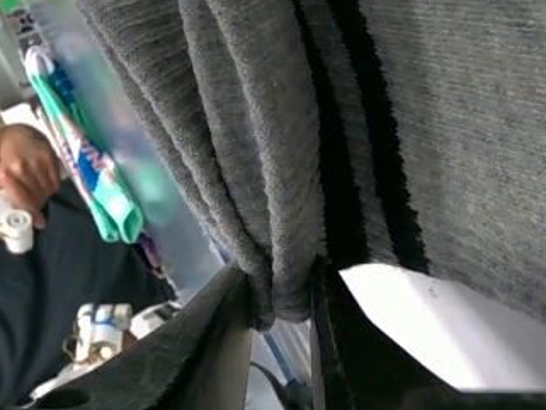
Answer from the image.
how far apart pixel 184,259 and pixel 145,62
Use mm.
479 mm
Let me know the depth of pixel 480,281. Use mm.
124 mm
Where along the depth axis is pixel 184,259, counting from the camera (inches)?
23.3 in
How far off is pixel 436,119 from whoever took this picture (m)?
0.113 m
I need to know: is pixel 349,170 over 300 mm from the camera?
No
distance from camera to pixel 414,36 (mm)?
108 mm
